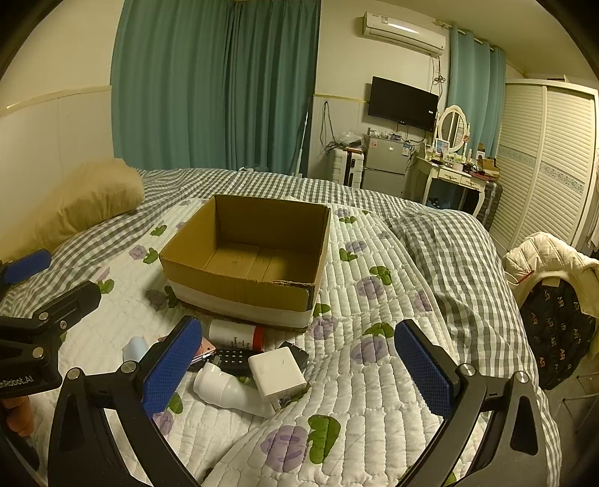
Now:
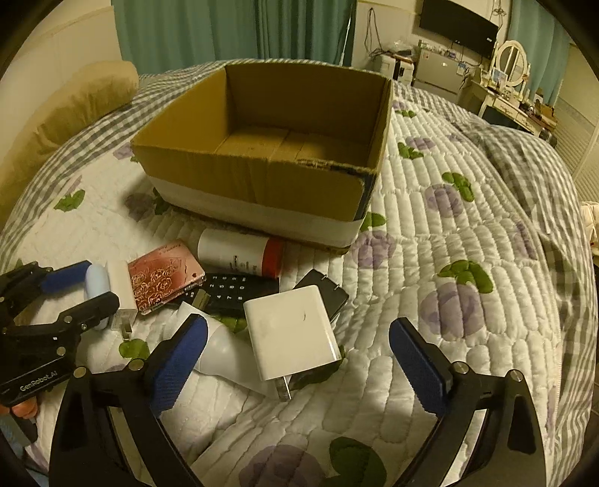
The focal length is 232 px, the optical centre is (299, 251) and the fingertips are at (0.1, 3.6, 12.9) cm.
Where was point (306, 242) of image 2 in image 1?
[279, 327]
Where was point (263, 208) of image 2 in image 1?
[250, 306]
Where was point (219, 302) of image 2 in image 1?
[227, 365]
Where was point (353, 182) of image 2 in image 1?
[303, 292]
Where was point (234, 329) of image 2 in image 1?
[241, 380]
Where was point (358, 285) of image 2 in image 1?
[315, 350]
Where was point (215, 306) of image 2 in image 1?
[224, 367]
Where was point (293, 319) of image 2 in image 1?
[276, 364]
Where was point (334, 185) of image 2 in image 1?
[292, 293]
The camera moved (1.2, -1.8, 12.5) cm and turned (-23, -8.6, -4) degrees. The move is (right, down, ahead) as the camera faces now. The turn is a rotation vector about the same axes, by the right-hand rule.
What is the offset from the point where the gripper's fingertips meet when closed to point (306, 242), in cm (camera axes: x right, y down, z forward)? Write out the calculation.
Same point in image 1: (279, 327)
Lens distortion: too large to triangulate
Estimated depth ≈ 21.2 cm
Right of the camera = (x − centre x) × depth / focal length = (306 − 299) × 21.2 / 232 = 0.6 cm
Down from the camera = (y − centre y) × depth / focal length = (242 − 251) × 21.2 / 232 = -0.8 cm
Offset = (right, down, depth) − fingertips = (0.6, -0.8, 21.2) − (0.1, 3.6, 12.9) = (0.5, -4.4, 8.3) cm
Between the fingers? no
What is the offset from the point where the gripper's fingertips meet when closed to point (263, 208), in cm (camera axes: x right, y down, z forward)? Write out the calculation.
Same point in image 1: (250, 306)
Lens distortion: too large to triangulate
Estimated depth ≈ 17.4 cm
Right of the camera ≈ -2.7 cm
Down from the camera ≈ -3.4 cm
Offset = (right, down, depth) − fingertips = (-2.7, -3.4, 17.4) − (0.1, 3.6, 12.9) = (-2.8, -7.0, 4.5) cm
Between the fingers? no
